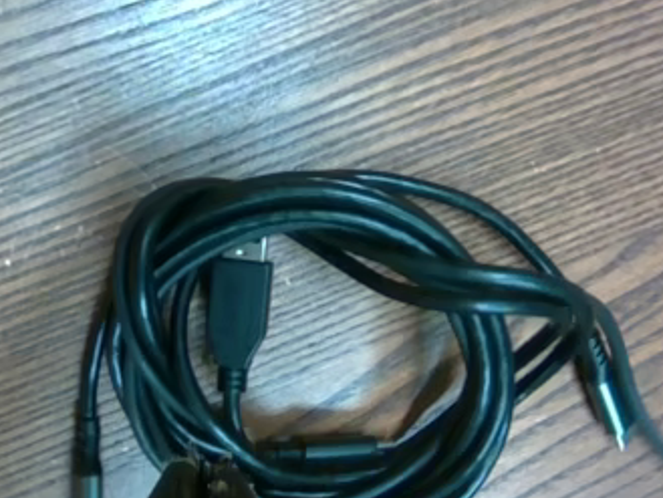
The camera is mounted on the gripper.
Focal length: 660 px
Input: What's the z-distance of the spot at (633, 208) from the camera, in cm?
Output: around 22 centimetres
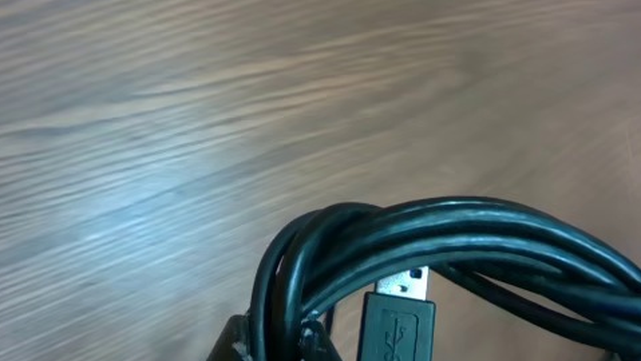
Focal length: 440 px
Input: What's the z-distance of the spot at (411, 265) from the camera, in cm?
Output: around 10 centimetres
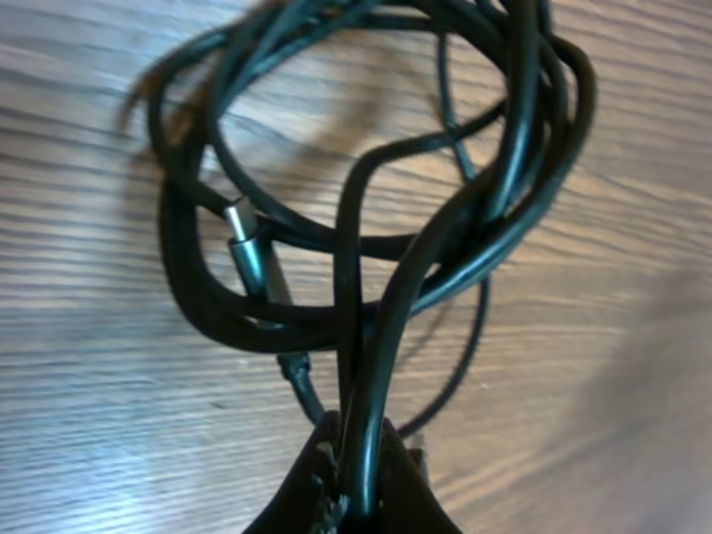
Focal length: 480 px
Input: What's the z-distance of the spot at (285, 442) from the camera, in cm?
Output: around 20 centimetres
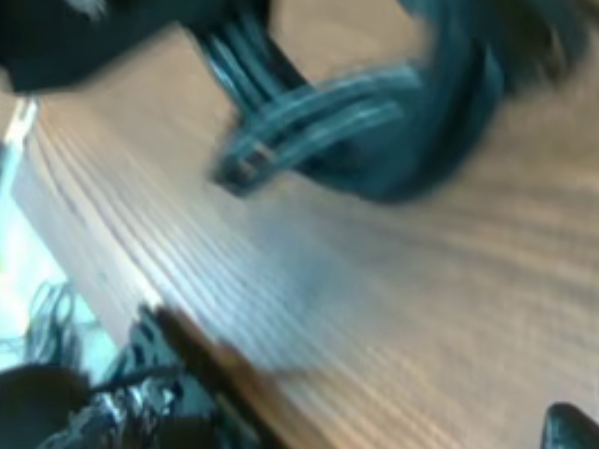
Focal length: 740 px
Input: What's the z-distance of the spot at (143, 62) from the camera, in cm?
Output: around 63 centimetres
